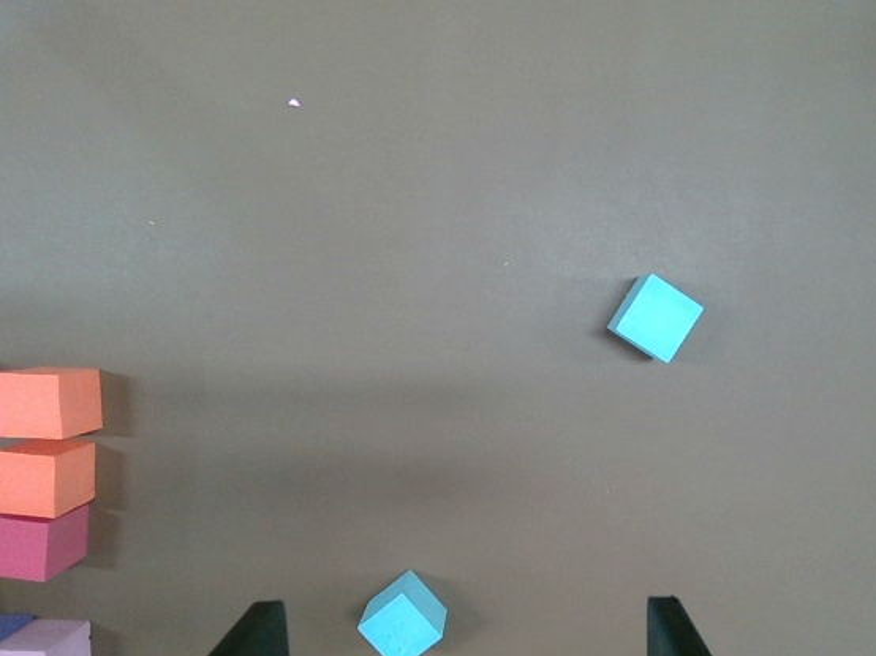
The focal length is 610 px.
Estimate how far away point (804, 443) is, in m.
0.628
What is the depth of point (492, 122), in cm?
59.3
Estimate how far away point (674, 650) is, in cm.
12.2
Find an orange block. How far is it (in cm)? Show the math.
Position in the image: (51, 403)
Endpoints: (51, 367), (51, 438)
Apparent size = 438 - 367 = 71 px
Actual size: about 6.7 cm
Distance from the camera = focal length * actual size / apparent size = 610 * 6.7 / 71 = 57.6 cm
